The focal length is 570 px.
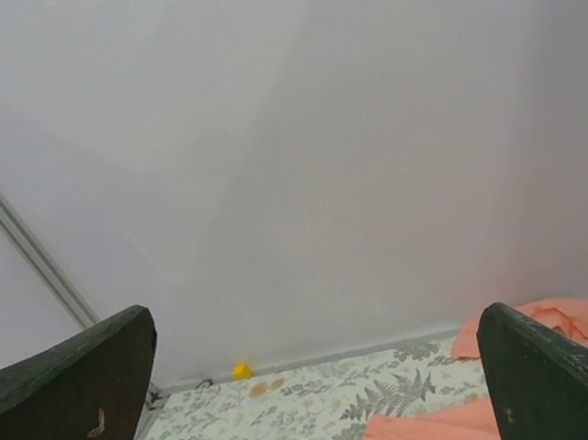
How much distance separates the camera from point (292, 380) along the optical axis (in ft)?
3.32

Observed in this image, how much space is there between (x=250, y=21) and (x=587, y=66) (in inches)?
16.93

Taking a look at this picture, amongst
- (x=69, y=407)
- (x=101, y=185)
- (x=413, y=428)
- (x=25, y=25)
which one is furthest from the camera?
(x=101, y=185)

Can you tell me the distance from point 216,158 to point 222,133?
4.6cm

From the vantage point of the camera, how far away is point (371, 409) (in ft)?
2.78

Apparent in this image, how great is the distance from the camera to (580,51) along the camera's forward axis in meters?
0.68

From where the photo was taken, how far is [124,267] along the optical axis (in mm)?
1074

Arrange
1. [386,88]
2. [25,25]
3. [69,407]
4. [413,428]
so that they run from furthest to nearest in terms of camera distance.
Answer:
[25,25], [386,88], [413,428], [69,407]

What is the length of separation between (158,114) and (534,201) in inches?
22.38

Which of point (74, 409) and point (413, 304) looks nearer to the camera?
point (74, 409)

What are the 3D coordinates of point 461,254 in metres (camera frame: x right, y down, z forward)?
(0.257, 0.053, 0.863)

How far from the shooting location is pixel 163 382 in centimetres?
123.0

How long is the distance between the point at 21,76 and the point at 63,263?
0.37m

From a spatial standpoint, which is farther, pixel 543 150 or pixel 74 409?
pixel 543 150

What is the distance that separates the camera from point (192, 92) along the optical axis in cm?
84.8

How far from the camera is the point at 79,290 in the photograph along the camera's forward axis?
1.14 metres

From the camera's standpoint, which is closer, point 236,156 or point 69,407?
point 69,407

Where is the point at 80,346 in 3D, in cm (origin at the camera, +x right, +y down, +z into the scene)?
(-4.1, 2.4, 11.0)

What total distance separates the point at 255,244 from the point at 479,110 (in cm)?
41.9

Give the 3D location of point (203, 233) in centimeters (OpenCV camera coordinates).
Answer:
(-15.4, 2.3, 98.0)

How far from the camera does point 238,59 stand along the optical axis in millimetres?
803

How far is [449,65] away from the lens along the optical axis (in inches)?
28.62

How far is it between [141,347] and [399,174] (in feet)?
2.36
